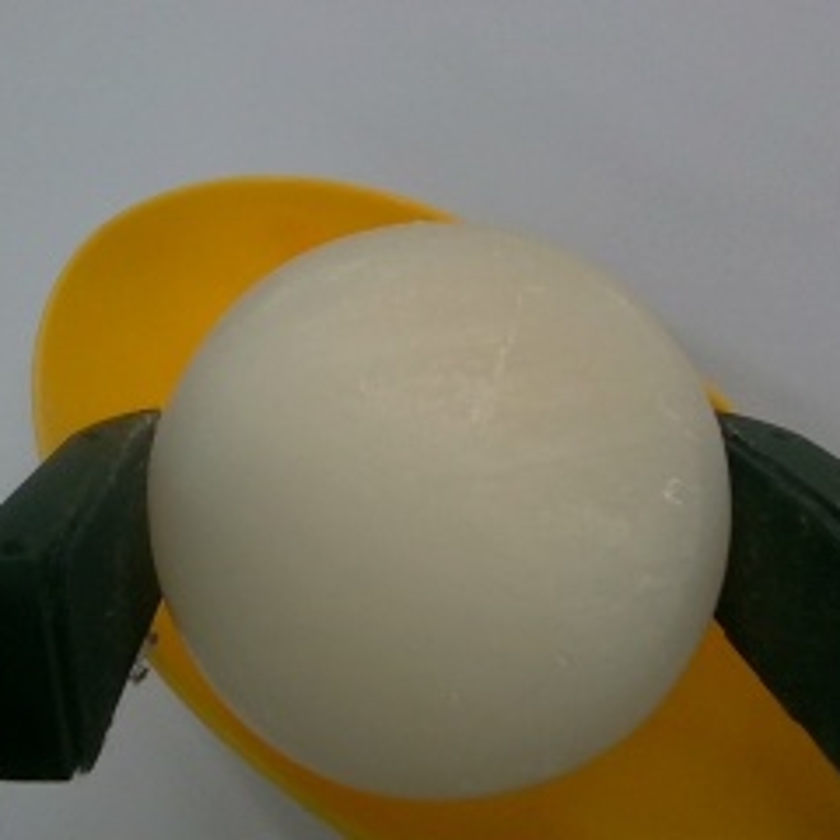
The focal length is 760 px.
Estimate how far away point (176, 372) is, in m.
0.122
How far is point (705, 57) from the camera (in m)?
0.185
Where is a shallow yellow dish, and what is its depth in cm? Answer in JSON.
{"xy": [719, 771], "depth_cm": 8.4}
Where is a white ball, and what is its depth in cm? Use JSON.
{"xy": [442, 470], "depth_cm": 7.5}
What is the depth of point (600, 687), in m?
0.076
